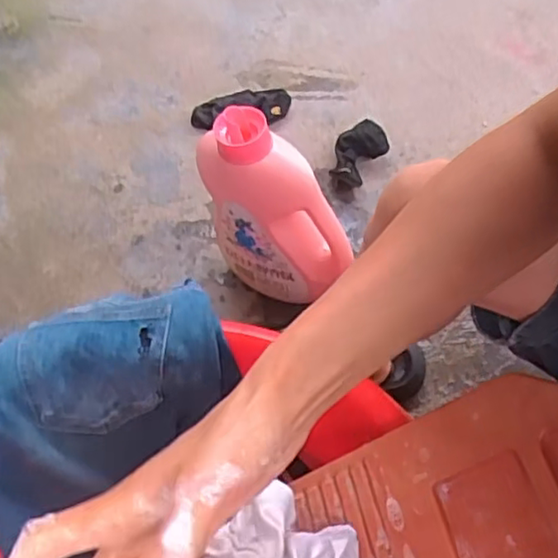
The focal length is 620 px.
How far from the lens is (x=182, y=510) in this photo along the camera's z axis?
0.255 m

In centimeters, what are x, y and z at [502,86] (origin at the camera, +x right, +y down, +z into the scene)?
(40.6, -35.1, 106.9)

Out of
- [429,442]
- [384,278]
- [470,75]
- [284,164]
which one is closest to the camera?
[384,278]

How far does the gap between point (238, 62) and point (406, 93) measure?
0.327 m

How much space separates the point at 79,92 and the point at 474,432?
100.7cm

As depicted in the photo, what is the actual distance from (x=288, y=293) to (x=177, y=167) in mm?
355

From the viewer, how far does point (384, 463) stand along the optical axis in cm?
52.0

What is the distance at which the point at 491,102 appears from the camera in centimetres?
104.4

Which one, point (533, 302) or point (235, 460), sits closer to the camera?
point (235, 460)

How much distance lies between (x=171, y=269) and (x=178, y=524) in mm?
720

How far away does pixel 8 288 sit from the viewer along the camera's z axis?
987 millimetres

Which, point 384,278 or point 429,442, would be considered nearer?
point 384,278

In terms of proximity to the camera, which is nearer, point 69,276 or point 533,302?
point 533,302

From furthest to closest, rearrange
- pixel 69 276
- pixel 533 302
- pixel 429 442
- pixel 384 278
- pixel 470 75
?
pixel 470 75 > pixel 69 276 > pixel 429 442 > pixel 533 302 > pixel 384 278

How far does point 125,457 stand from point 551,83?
3.088 feet

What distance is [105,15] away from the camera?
131.8 centimetres

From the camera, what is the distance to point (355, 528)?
517mm

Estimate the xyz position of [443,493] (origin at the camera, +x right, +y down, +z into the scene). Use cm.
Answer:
(12.9, 16.7, 48.9)

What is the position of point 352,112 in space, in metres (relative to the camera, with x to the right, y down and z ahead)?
(0.128, -0.292, 1.059)

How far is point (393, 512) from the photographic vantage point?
1.644ft

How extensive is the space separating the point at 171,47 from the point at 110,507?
3.471 ft

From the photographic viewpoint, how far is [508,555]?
0.453m

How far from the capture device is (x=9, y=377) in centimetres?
62.5
